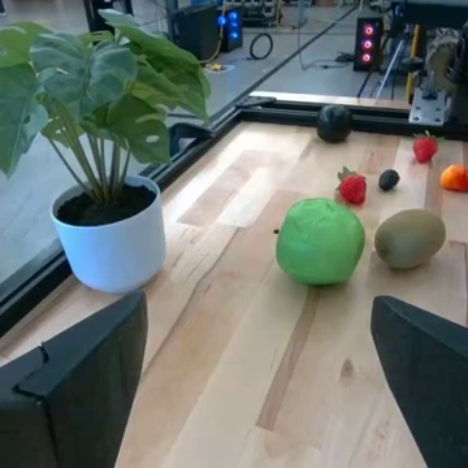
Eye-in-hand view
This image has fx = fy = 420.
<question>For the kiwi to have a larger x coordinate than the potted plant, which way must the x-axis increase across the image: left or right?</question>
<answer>right</answer>
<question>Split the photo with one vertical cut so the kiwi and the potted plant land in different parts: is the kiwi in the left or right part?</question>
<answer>right</answer>
